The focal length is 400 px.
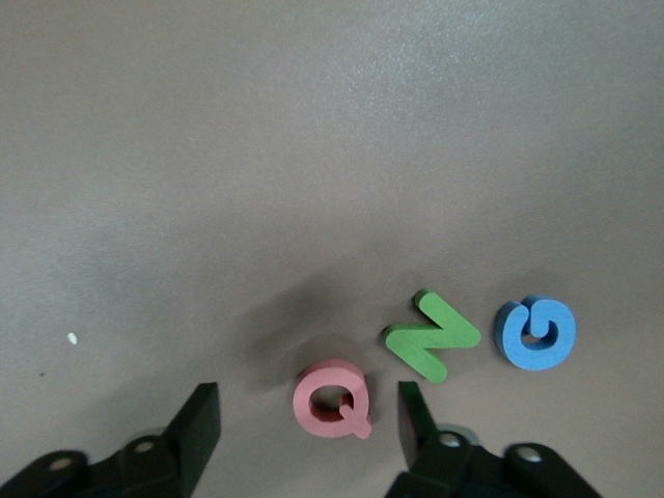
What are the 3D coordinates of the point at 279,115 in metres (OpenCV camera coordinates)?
(-0.021, -0.051, 0.152)

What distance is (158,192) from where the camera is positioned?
15.5cm

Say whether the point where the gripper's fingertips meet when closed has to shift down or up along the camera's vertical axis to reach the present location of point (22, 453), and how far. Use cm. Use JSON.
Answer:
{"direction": "down", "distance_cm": 2.9}

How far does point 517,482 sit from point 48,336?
177mm

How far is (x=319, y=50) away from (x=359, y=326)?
109 millimetres

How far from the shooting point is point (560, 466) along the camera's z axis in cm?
9.7

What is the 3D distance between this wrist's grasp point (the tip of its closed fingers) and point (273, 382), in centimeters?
1.8

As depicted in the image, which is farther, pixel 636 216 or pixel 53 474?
pixel 636 216

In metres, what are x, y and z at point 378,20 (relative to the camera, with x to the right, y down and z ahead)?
(0.016, -0.085, 0.147)

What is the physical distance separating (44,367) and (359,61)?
178 mm

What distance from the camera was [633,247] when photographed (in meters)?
0.167

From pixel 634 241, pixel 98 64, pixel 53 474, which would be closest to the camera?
pixel 53 474

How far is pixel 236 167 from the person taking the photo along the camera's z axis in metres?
0.155

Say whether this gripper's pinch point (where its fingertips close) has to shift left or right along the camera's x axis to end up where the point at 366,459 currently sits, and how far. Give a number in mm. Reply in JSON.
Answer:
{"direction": "right", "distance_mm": 25}

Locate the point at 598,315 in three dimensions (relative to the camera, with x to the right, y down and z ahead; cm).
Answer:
(11.4, 2.8, 17.2)

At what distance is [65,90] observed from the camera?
0.147 metres

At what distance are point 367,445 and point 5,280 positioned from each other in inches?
6.54

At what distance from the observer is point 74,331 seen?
6.46 inches

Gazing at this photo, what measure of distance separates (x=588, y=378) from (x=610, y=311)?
0.104ft

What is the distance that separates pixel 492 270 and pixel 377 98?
8.4 centimetres

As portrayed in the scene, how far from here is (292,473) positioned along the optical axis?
0.592 feet

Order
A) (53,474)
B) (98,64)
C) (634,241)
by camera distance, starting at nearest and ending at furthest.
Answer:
(53,474), (98,64), (634,241)

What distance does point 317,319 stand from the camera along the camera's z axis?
167 millimetres

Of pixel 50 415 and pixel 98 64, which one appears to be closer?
pixel 98 64

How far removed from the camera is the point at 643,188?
0.162 metres

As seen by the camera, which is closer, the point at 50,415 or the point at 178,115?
the point at 178,115

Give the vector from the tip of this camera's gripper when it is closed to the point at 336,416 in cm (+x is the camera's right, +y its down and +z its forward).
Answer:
(1.2, 1.1, 0.8)
